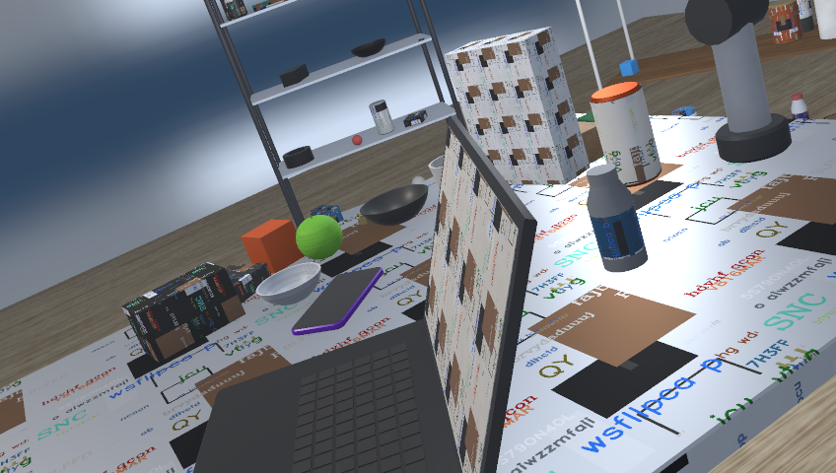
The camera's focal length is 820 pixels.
Quick one: depth of the can at pixel <626, 132>?
=> 101.9 cm
If you measured from the camera, how much farther would the spot at pixel <760, 123> be than the bottle at pixel <614, 221>?
=> 17.0 cm
Find which of the spot at pixel <313, 395> and the cube at pixel <273, 244> lies farther from the camera.
=> the cube at pixel <273, 244>
please estimate depth for the bowl at pixel <394, 202>
=> 128.6 cm
camera to the spot at pixel <647, 170> distance pls
=> 103.6 cm
Between the spot at pixel <440, 354> and the spot at pixel <331, 299>, which is nearer the lens?
=> the spot at pixel <440, 354>
